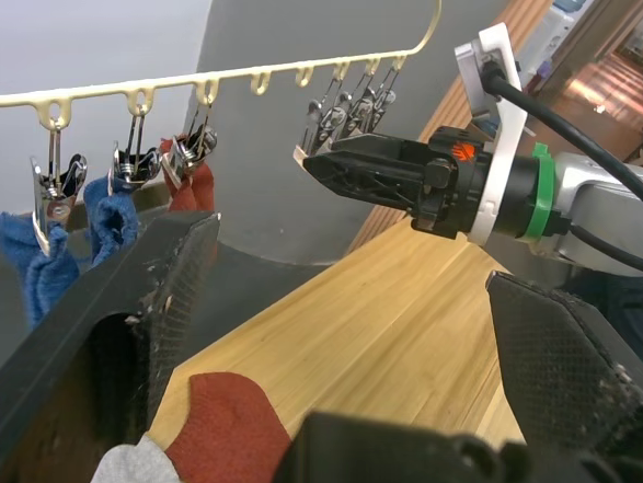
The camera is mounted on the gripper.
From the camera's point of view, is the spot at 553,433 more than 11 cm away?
No.

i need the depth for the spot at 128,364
About 6 cm.

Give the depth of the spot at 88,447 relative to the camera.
About 6 cm.

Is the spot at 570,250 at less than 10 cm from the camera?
No.

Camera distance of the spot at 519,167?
About 23 cm.

